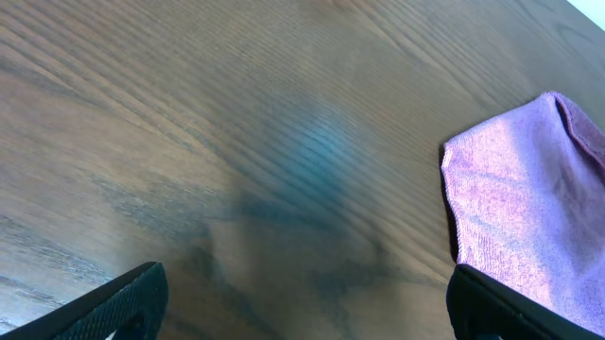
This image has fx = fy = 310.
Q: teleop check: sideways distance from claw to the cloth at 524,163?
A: 20.4 cm right
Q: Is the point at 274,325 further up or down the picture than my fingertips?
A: down
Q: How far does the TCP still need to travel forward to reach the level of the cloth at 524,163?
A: 18.7 cm
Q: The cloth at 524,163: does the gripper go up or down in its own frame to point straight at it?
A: down
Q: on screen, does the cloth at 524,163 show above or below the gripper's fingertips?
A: above
